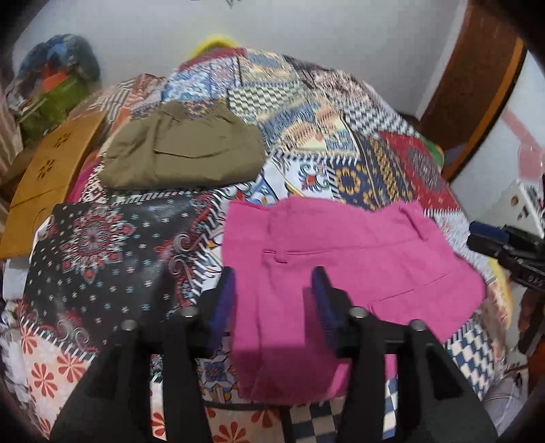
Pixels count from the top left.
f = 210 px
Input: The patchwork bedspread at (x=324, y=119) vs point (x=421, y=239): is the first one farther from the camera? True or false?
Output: true
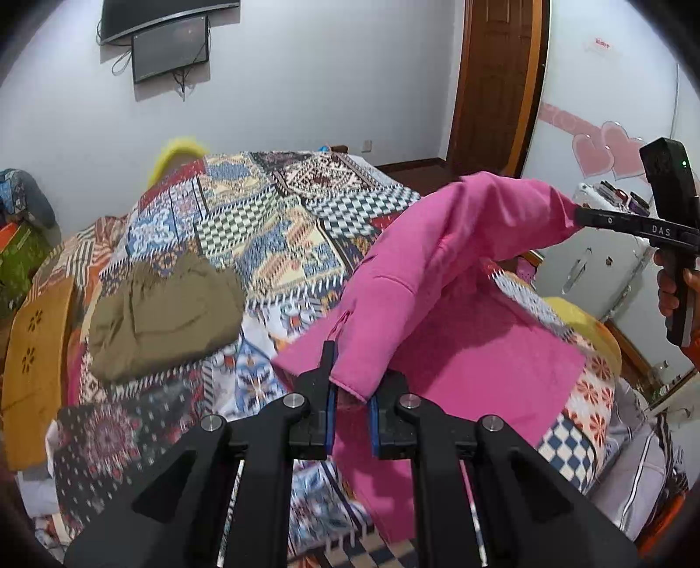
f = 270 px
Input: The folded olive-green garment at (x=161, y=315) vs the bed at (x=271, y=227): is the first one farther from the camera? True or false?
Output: false
